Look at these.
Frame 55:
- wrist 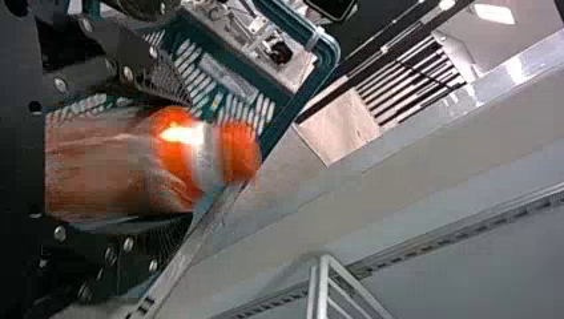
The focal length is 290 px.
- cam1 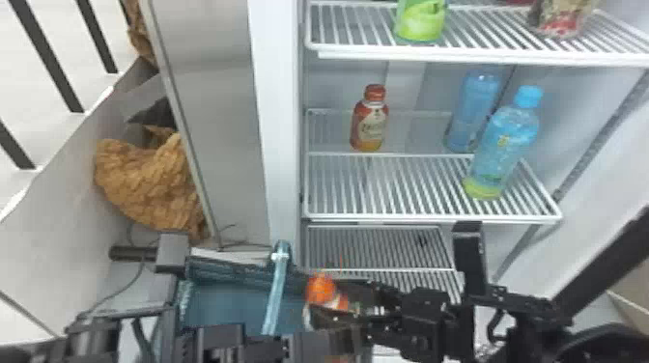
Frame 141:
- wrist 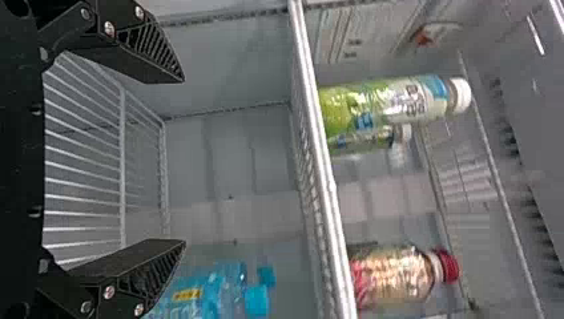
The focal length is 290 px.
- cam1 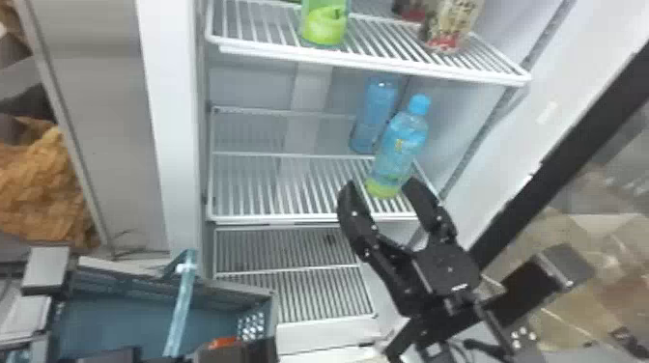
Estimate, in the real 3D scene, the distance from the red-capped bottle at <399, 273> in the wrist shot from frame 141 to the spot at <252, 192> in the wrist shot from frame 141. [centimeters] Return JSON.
{"answer_cm": 38}
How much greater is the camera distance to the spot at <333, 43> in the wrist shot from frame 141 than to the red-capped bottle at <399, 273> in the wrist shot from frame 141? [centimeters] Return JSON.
{"answer_cm": 15}
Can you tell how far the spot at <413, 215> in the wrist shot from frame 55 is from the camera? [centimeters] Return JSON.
{"answer_cm": 23}
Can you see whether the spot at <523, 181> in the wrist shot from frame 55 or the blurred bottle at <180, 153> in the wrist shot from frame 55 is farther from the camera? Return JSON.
{"answer": "spot at <523, 181> in the wrist shot from frame 55"}
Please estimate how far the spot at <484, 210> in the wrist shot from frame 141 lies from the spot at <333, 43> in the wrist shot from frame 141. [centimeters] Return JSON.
{"answer_cm": 38}
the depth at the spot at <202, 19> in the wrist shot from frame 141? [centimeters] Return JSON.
{"answer_cm": 35}
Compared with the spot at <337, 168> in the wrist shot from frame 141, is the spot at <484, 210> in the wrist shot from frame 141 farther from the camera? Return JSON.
{"answer": false}
